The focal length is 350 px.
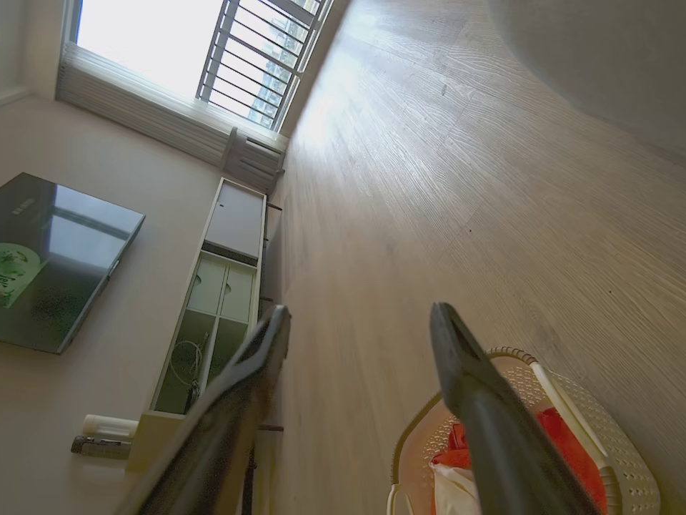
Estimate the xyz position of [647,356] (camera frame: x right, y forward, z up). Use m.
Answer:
(0.360, 0.396, -0.117)

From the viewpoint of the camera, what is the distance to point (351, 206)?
4.780 ft

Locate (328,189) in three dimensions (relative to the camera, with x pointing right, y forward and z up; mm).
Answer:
(-75, 1854, 352)

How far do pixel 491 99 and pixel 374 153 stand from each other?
2.117 ft

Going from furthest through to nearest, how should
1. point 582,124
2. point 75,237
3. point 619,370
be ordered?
point 75,237, point 582,124, point 619,370

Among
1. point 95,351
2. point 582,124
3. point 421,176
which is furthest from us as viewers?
point 95,351

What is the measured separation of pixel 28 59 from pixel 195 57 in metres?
1.46

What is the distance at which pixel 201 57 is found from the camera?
365.5 cm

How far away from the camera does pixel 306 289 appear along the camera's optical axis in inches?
66.54

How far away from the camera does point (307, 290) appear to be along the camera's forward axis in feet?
5.45

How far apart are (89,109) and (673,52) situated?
4.41 meters

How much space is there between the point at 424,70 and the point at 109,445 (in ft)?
6.11

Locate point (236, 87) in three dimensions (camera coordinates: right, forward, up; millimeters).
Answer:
(-1128, 3789, 1810)

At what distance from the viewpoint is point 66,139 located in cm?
297.0

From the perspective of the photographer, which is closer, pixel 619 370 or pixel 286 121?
pixel 619 370

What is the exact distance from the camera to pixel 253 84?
3.78 meters

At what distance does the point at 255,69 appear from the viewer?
12.109 ft

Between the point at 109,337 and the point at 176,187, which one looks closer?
the point at 109,337

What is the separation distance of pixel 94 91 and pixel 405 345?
3995mm

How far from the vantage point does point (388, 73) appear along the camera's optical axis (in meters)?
1.56

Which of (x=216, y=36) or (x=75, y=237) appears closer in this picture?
(x=75, y=237)

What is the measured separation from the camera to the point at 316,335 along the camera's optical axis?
4.516 ft

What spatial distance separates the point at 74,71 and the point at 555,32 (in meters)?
4.32
